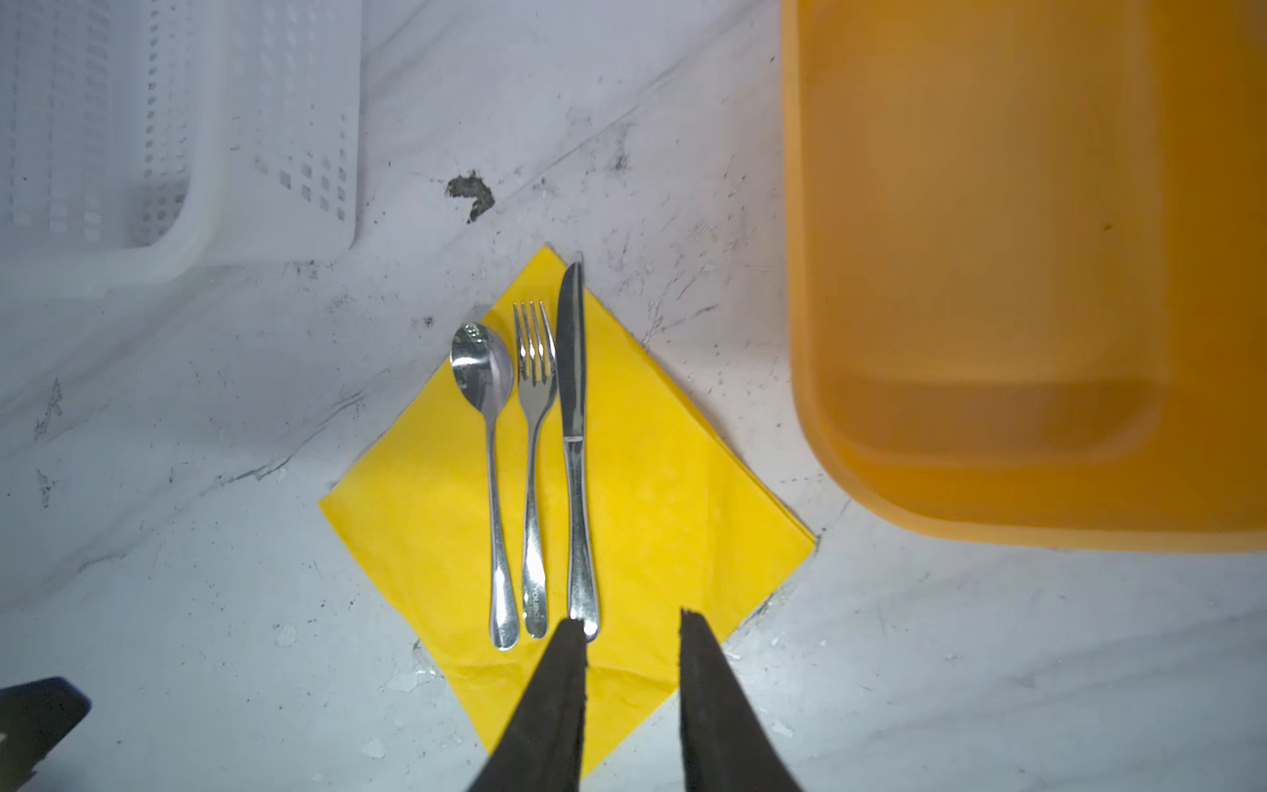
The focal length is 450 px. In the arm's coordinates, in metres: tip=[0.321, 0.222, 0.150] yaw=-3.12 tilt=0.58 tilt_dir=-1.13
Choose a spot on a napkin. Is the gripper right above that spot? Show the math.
Napkin: at (697, 540)
Spot straight below the gripper: (689, 508)
Gap right in the image ~ 0.003 m
Gap up in the image ~ -0.014 m
Image right, in the arm's axes = (cos(yaw), sin(yaw)) = (cos(-3.12), sin(-3.12)) = (-1.000, -0.022)
Image up, in the arm's axes = (-sin(yaw), cos(yaw)) = (0.022, -1.000)
Move = gap right * image right + gap up * image up = 0.003 * (-1.000, -0.022) + (-0.014) * (0.022, -1.000) = (-0.003, 0.014) m
New position = tip + move = (0.321, 0.222) + (-0.003, 0.014) = (0.318, 0.236) m
Distance to move = sqrt((-0.003)**2 + 0.014**2) = 0.014 m
Lined up (within 0.02 m)? 0.014 < 0.02, so yes
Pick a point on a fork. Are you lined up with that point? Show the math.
Fork: at (534, 350)
Spot straight below the gripper: (689, 508)
Gap right in the image ~ -0.082 m
Gap up in the image ~ 0.076 m
Image right, in the arm's axes = (cos(yaw), sin(yaw)) = (cos(-3.12), sin(-3.12)) = (-1.000, -0.022)
Image up, in the arm's axes = (-sin(yaw), cos(yaw)) = (0.022, -1.000)
Move = gap right * image right + gap up * image up = -0.082 * (-1.000, -0.022) + 0.076 * (0.022, -1.000) = (0.084, -0.074) m
New position = tip + move = (0.321, 0.222) + (0.084, -0.074) = (0.405, 0.148) m
Distance to move = sqrt(0.084**2 + (-0.074)**2) = 0.112 m
Lined up (within 0.02 m)? 0.112 >= 0.02, so no
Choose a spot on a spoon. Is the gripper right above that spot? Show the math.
Spoon: at (477, 353)
Spot straight below the gripper: (689, 508)
Gap right in the image ~ -0.108 m
Gap up in the image ~ 0.073 m
Image right, in the arm's axes = (cos(yaw), sin(yaw)) = (cos(-3.12), sin(-3.12)) = (-1.000, -0.022)
Image up, in the arm's axes = (-sin(yaw), cos(yaw)) = (0.022, -1.000)
Move = gap right * image right + gap up * image up = -0.108 * (-1.000, -0.022) + 0.073 * (0.022, -1.000) = (0.110, -0.071) m
New position = tip + move = (0.321, 0.222) + (0.110, -0.071) = (0.431, 0.151) m
Distance to move = sqrt(0.110**2 + (-0.071)**2) = 0.131 m
Lined up (within 0.02 m)? 0.131 >= 0.02, so no
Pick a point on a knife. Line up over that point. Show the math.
Knife: at (583, 589)
Spot straight below the gripper: (689, 508)
Gap right in the image ~ -0.056 m
Gap up in the image ~ -0.042 m
Image right, in the arm's axes = (cos(yaw), sin(yaw)) = (cos(-3.12), sin(-3.12)) = (-1.000, -0.022)
Image up, in the arm's axes = (-sin(yaw), cos(yaw)) = (0.022, -1.000)
Move = gap right * image right + gap up * image up = -0.056 * (-1.000, -0.022) + (-0.042) * (0.022, -1.000) = (0.055, 0.043) m
New position = tip + move = (0.321, 0.222) + (0.055, 0.043) = (0.376, 0.265) m
Distance to move = sqrt(0.055**2 + 0.043**2) = 0.070 m
Already lined up (within 0.02 m)? 0.070 >= 0.02, so no
